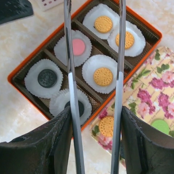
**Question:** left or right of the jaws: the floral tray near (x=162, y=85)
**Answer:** Right.

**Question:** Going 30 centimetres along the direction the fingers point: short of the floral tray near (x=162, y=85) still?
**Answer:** No.

